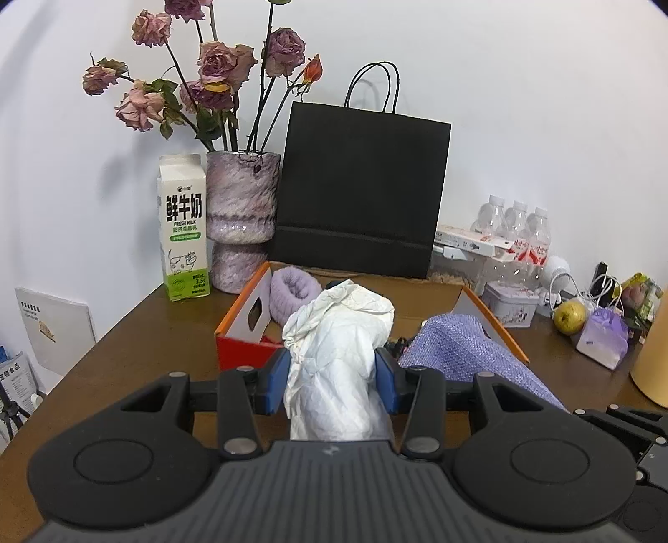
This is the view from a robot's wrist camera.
Say how far the rough purple-grey vase at (x=241, y=208) is from the crumpled white cloth at (x=340, y=334). Report lengths in mm. Answer in a sentence.
The distance of the rough purple-grey vase at (x=241, y=208) from the crumpled white cloth at (x=340, y=334) is about 369mm.
Is pixel (x=461, y=180) out past 360mm from the camera? Write 1 for yes and 0 for no.
1
What distance is the matte black paper bag at (x=359, y=191) from the camera at in mm? Answer in a sentence.
The distance between the lens and the matte black paper bag at (x=359, y=191) is 469mm.
The milk carton at (x=183, y=225) closer than 1000mm to the lens? Write 1 for yes and 0 for no.
1
Next, the distance between pixel (x=408, y=385) and the milk carton at (x=183, y=225). Report lengths in mm. Answer in a sentence.
The segment joining pixel (x=408, y=385) and the milk carton at (x=183, y=225) has a length of 443mm.
Judge whether the crumpled white cloth at (x=340, y=334) lies more than 61mm away from the camera. Write 1 for yes and 0 for no.
1
I want to know how far the rough purple-grey vase at (x=241, y=208) is from the camera. Report lengths in mm. Answer in a sentence.
The distance from the camera to the rough purple-grey vase at (x=241, y=208) is 462mm.
